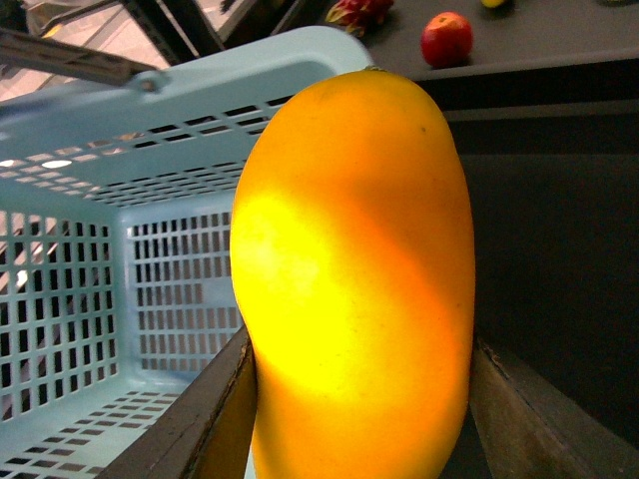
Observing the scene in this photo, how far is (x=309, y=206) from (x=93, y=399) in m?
0.433

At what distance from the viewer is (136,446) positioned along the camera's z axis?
62 millimetres

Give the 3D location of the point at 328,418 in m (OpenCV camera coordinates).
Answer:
(0.002, 0.034, 0.077)

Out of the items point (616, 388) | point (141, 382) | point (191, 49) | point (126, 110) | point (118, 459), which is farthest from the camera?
point (191, 49)

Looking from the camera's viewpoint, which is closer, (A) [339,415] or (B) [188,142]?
(A) [339,415]

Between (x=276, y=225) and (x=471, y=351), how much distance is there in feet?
0.160

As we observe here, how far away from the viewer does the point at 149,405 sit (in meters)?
0.399

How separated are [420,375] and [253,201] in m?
0.047

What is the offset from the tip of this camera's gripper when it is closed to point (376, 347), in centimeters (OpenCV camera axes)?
(0.3, -0.3, -2.7)

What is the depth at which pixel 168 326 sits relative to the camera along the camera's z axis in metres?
0.443

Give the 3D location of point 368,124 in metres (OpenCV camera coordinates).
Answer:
(0.009, -0.023, 0.077)

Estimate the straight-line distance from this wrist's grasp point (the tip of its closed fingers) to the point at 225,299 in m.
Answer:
0.343

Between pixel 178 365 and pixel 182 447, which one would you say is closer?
pixel 182 447

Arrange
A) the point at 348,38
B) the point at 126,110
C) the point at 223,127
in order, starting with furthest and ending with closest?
1. the point at 223,127
2. the point at 126,110
3. the point at 348,38

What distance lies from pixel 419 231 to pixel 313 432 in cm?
4.5

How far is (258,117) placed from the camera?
0.242 m

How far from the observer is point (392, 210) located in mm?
73

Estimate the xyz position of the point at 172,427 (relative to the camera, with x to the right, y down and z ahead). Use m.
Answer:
(-0.024, 0.030, 0.065)

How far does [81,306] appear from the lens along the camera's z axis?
0.421 meters

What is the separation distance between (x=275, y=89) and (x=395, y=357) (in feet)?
0.593

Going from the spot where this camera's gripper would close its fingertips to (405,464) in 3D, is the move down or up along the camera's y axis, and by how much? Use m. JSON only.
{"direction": "down", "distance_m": 0.022}

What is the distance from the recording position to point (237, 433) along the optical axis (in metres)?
0.078

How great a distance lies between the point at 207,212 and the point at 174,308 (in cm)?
11.4

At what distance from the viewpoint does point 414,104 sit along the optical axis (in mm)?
83

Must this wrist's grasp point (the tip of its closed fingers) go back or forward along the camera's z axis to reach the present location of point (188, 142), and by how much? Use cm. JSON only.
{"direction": "forward", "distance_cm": 17.8}

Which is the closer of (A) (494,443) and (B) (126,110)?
(A) (494,443)

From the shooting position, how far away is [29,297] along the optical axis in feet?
1.187
